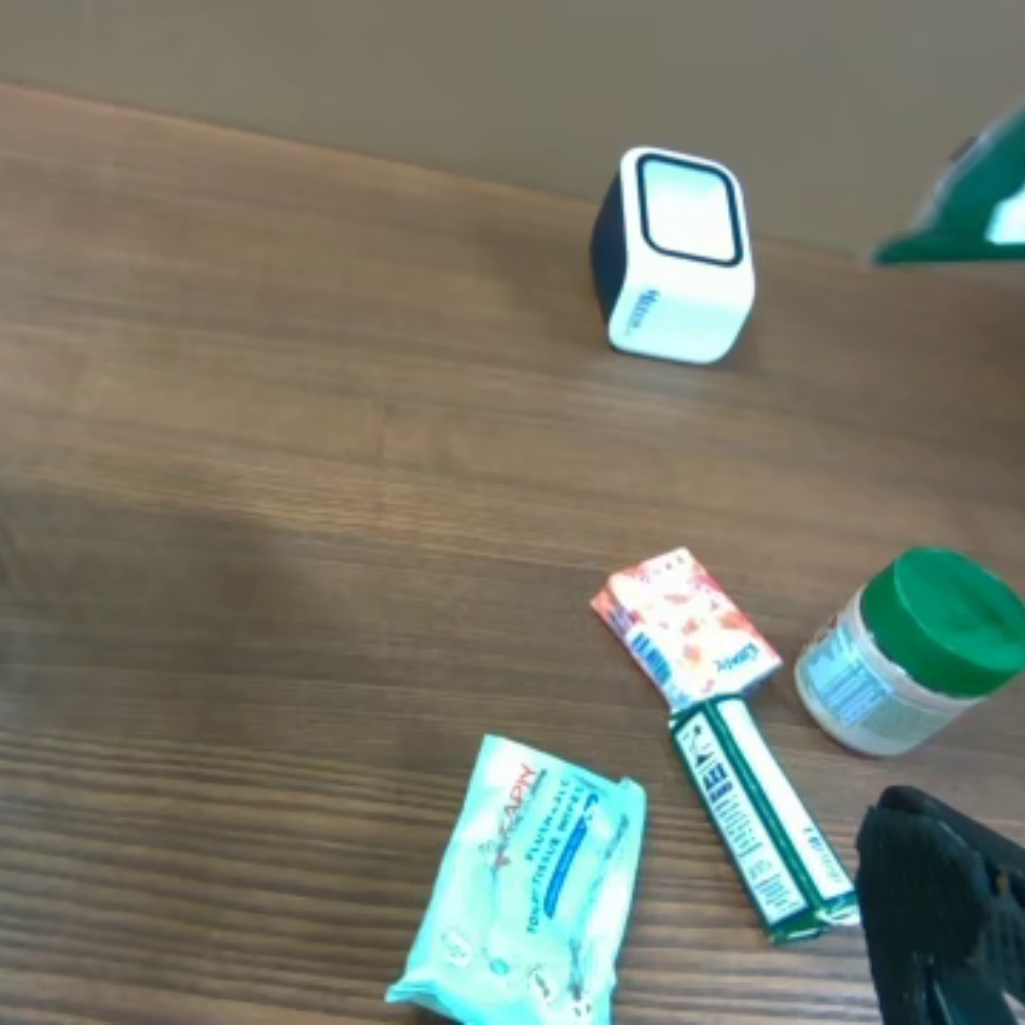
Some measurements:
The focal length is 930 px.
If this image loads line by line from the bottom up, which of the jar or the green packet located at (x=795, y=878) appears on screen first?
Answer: The green packet
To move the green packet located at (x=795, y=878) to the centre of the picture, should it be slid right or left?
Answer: Left
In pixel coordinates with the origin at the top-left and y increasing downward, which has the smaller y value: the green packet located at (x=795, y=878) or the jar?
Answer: The jar
